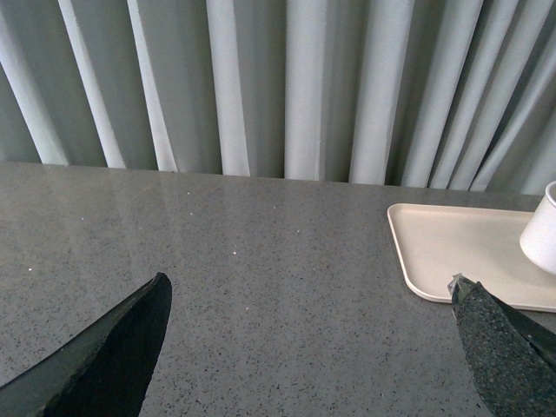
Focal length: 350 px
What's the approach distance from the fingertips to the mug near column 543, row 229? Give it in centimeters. 24.2 cm
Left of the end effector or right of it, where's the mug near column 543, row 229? Right
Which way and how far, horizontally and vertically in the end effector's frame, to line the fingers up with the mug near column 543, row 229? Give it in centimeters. 28.6 cm right; 13.6 cm down
